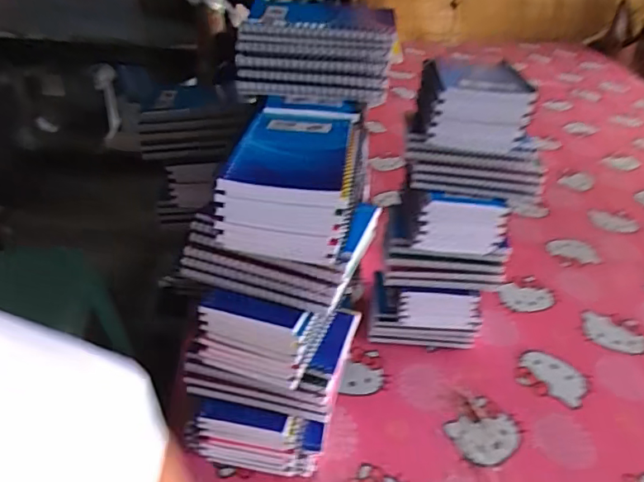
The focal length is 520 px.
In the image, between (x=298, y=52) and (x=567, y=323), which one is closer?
(x=298, y=52)

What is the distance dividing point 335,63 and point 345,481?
408 mm

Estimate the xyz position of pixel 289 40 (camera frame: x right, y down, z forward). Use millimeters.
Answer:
(-27, -168, 436)

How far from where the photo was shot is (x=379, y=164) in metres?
1.091

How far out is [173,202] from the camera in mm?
640

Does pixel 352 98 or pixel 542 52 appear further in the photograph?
pixel 542 52

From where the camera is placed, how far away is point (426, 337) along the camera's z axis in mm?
669

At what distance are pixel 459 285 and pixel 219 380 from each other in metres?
0.297

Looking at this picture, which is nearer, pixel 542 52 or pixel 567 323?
pixel 567 323

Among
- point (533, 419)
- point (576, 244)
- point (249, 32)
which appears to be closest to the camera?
point (249, 32)

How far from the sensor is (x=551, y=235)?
2.966 ft

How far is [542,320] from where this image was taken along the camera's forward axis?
74.0cm

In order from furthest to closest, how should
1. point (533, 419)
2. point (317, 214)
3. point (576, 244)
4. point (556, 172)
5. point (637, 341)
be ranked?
point (556, 172)
point (576, 244)
point (637, 341)
point (533, 419)
point (317, 214)

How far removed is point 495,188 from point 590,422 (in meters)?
0.300

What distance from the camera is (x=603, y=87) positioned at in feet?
5.142

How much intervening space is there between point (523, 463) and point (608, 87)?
1385mm

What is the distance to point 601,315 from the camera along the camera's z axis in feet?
2.438

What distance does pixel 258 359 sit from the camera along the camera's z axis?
41.9 centimetres

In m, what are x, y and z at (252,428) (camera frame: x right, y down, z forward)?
(-0.061, 0.165, 0.460)

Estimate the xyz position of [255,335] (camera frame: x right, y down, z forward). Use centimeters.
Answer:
(-5.2, 7.4, 40.8)

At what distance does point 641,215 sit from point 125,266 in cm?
141.1

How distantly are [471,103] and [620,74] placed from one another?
1.500 m

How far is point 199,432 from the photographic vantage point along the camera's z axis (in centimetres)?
48.1
